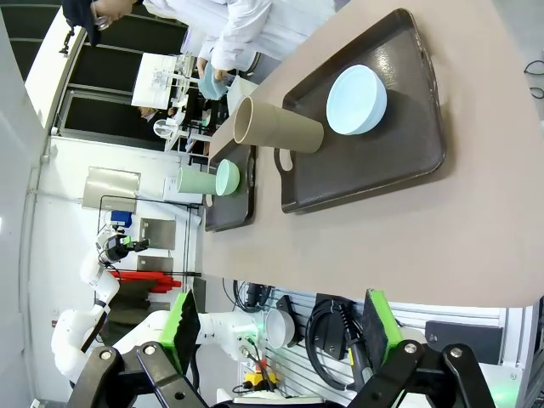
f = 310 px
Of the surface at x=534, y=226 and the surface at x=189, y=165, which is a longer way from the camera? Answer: The surface at x=189, y=165
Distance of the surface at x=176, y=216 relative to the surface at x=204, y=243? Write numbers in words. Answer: Three hundred thirty centimetres
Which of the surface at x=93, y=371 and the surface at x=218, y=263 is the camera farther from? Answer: The surface at x=218, y=263
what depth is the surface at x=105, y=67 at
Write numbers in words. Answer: Three hundred sixty-four centimetres
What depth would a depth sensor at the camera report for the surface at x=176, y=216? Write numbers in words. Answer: Four hundred thirty-two centimetres
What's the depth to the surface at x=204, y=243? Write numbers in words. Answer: One hundred twenty-two centimetres
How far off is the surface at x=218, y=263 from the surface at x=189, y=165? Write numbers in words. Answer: Three hundred fifty-eight centimetres
